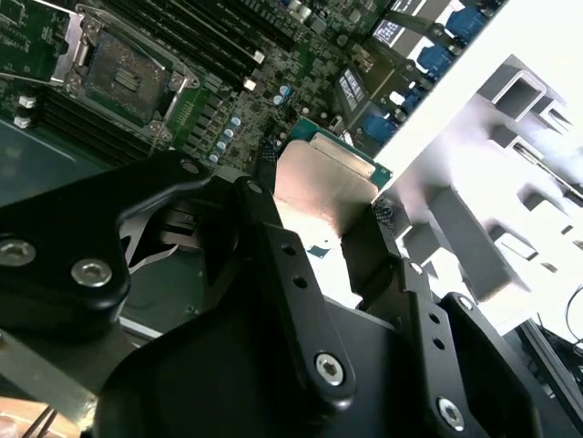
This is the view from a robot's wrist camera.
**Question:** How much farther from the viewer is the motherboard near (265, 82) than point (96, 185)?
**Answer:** 21.2 cm

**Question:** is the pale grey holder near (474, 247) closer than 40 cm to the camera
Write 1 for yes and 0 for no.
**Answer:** 1

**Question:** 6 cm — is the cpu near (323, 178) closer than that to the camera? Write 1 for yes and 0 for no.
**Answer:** 0

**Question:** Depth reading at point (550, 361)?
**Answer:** 118.5 cm

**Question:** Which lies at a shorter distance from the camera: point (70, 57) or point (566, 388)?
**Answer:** point (70, 57)

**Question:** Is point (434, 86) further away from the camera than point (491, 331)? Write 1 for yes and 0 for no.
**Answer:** 1

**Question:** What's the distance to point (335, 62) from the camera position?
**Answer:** 28.8 cm

